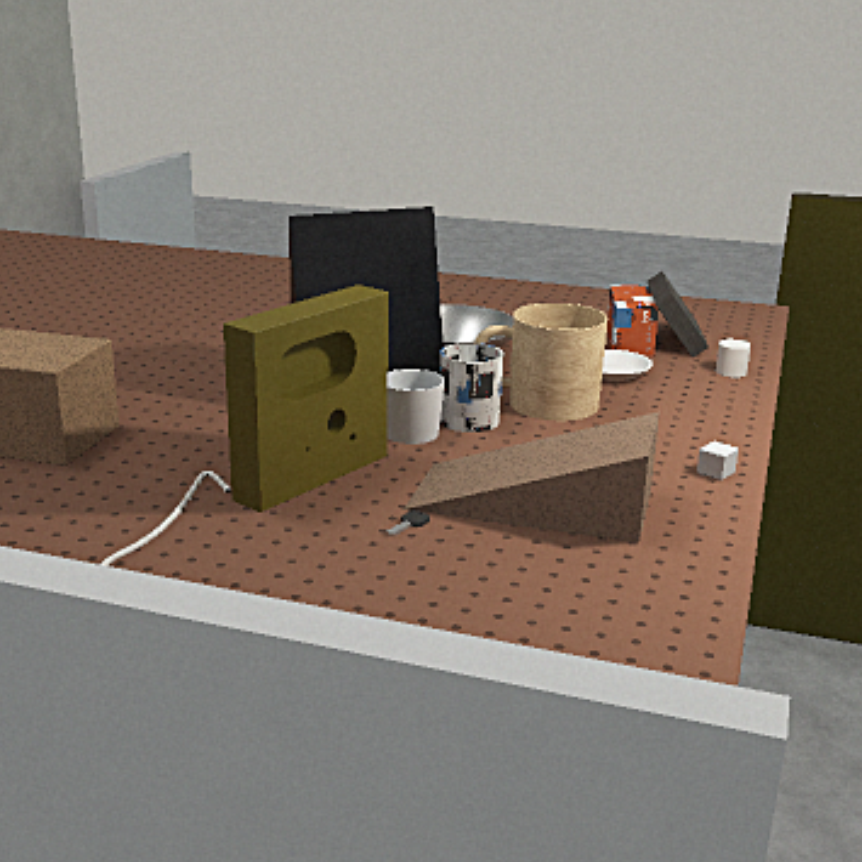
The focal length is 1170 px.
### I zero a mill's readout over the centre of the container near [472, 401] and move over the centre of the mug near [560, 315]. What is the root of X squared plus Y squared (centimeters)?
9.4

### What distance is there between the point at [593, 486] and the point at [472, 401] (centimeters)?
21.1

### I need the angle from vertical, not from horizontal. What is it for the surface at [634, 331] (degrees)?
0

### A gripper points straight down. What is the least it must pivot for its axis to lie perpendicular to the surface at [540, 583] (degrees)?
0

